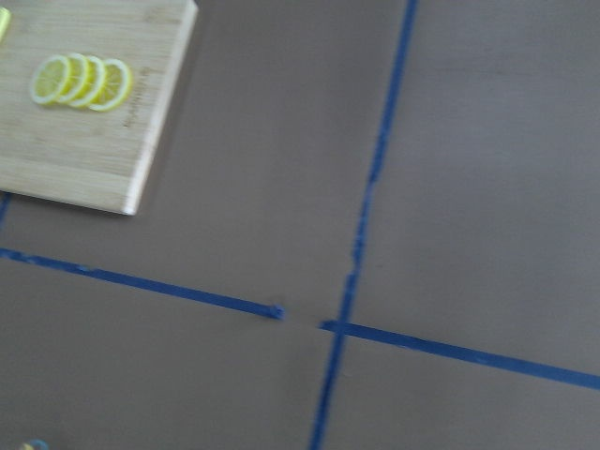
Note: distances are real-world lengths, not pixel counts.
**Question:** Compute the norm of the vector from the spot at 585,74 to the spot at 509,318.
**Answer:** approx 218 mm

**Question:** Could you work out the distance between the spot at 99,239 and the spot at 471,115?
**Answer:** Approximately 379 mm.

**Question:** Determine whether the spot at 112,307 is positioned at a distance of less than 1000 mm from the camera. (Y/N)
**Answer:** Y

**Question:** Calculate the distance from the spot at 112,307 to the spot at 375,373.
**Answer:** Estimated: 258 mm.

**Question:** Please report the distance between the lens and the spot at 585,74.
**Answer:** Estimated at 368 mm.

